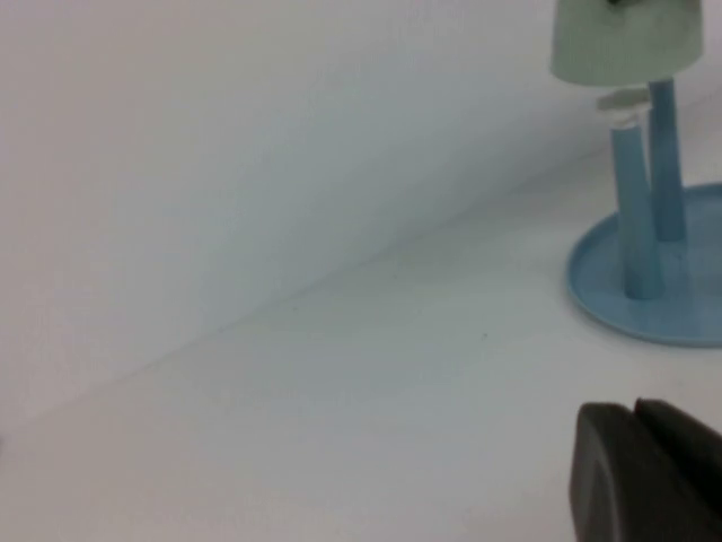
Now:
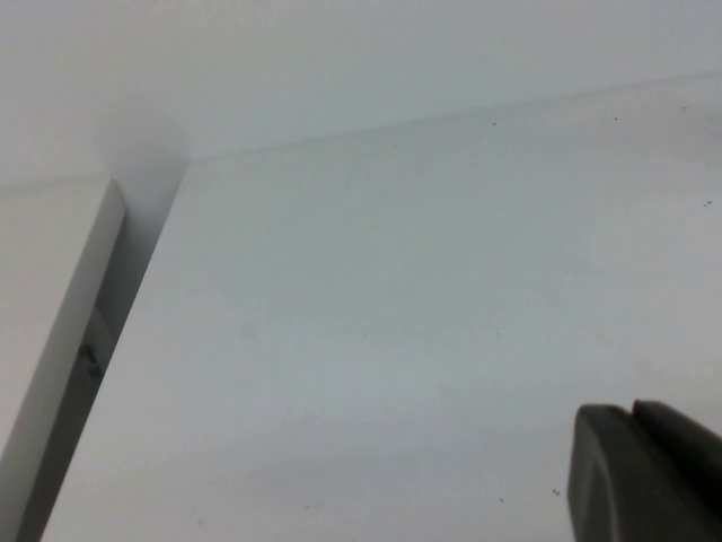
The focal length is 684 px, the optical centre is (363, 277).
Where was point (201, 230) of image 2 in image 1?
[34, 510]
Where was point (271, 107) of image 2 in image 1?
[80, 356]
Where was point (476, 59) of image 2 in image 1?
[263, 257]
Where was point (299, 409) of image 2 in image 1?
out of view
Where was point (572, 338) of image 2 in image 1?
[408, 509]
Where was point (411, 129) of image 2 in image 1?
[224, 333]
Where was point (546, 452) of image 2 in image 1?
out of view
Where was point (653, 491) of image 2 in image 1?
on the gripper
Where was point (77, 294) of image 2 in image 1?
out of view
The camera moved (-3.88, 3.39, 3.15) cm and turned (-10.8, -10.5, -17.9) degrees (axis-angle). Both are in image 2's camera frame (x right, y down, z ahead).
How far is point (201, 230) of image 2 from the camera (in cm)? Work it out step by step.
Same point in image 1: (34, 510)
Lens distortion: small
Without the rotation = (34, 510) rotated by (10.8, 10.5, 17.9) degrees = (153, 282)
Parallax in y = 282 - 230 = 52 px
Pixels from centre = 282 - 277 = 5 px
Depth = (focal length * move down - pixels from centre * move ahead) / parallax = (684 * 3.39 - 5 * 3.15) / 52 = (2318.76 - 15.75) / 52 = 2303.01 / 52 = 44.3 cm
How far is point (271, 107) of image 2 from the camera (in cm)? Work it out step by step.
Same point in image 1: (80, 356)
Lens distortion: small
Without the rotation = (80, 356) rotated by (10.8, 10.5, 17.9) degrees = (225, 160)
Parallax in y = 160 - 107 = 53 px
Pixels from centre = 160 - 277 = -117 px
Depth = (focal length * move down - pixels from centre * move ahead) / parallax = (684 * 3.39 - (-117) * 3.15) / 53 = (2318.76 - (-368.55)) / 53 = 2687.31 / 53 = 50.7 cm
